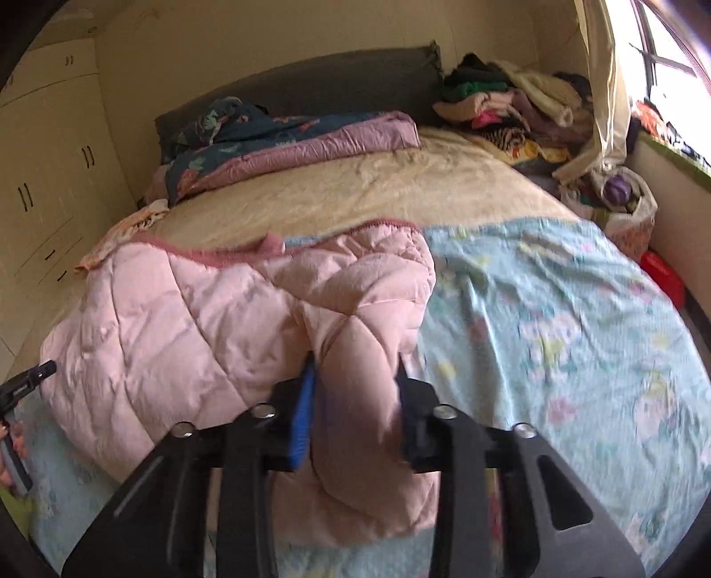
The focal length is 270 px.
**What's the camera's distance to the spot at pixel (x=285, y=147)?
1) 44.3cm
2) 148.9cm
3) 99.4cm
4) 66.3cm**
3

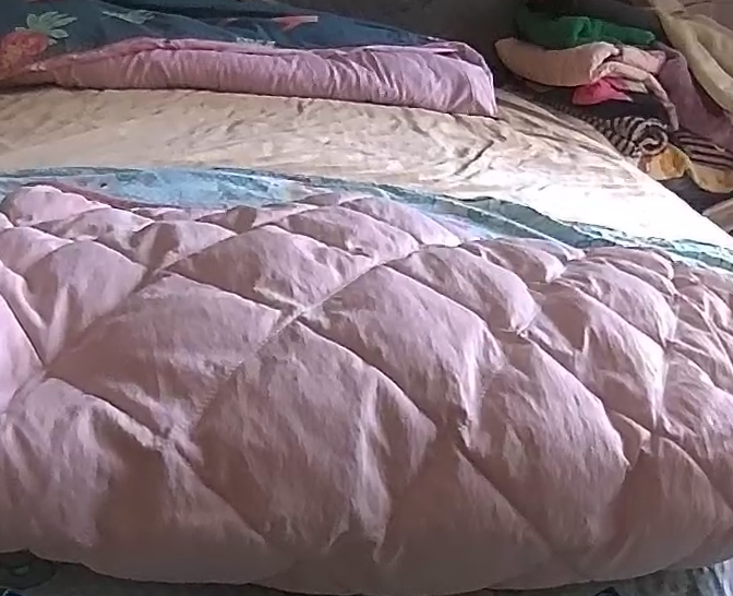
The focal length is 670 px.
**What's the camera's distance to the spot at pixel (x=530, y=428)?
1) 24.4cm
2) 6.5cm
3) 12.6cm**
1

